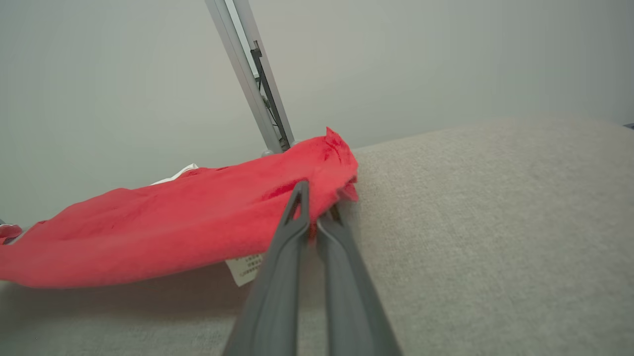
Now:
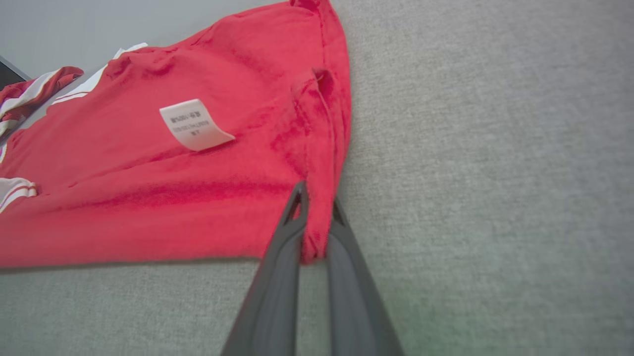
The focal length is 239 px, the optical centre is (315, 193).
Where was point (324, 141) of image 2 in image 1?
moved
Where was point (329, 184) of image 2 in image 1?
moved
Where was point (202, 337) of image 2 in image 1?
out of view
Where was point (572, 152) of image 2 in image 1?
out of view
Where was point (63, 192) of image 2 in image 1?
out of view
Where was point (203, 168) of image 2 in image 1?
out of view
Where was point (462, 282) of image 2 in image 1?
out of view
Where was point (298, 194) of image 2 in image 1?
on the gripper
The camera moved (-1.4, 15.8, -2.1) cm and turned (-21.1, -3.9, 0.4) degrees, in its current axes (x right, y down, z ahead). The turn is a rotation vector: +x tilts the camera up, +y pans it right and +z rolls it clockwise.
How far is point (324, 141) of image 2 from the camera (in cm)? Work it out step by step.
Match in image 1: it moved, so can't triangulate
Depth by eye ≈ 11.1 cm
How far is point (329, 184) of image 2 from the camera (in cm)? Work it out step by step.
Match in image 1: it moved, so can't triangulate
Depth by eye ≈ 10.0 cm
